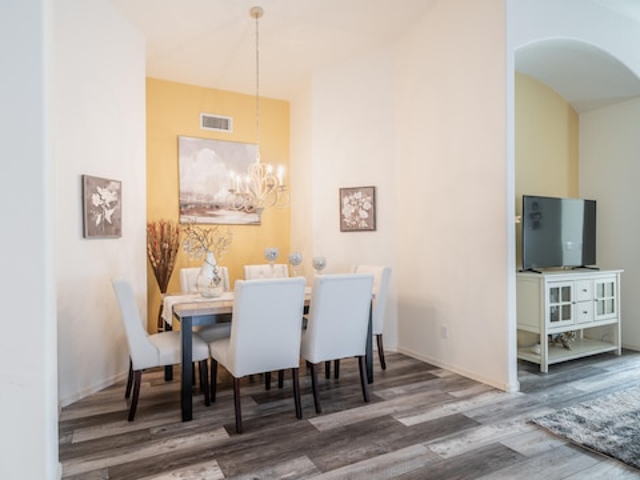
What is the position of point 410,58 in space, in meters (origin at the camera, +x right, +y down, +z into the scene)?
(0.94, -1.95, 4.12)

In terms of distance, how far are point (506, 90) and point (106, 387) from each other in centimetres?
416

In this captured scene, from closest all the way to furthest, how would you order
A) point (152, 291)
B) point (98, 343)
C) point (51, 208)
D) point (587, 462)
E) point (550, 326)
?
point (51, 208) → point (587, 462) → point (98, 343) → point (550, 326) → point (152, 291)

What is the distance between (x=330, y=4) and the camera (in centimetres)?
344

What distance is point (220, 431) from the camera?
2.38 meters

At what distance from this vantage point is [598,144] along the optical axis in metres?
4.62

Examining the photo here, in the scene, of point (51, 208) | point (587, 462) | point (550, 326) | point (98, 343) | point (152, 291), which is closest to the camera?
point (51, 208)

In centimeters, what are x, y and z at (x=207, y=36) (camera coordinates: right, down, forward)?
(-117, -209, 374)

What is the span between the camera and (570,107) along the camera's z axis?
4746mm

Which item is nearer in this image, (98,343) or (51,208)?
(51,208)

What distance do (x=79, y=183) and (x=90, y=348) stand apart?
1.39 metres

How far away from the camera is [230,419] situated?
2.56 m

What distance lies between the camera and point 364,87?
4.45m

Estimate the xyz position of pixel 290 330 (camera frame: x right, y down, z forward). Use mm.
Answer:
(-218, 624, 2587)

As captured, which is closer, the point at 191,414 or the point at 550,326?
the point at 191,414

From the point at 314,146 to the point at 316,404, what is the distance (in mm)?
3057

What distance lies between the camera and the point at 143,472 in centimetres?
192

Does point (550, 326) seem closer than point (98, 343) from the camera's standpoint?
No

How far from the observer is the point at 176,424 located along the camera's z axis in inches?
96.2

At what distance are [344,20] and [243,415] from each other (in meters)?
3.66

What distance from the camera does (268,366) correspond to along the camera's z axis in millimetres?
2554

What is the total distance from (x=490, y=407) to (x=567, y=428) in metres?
0.46

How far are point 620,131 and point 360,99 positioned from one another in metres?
2.84
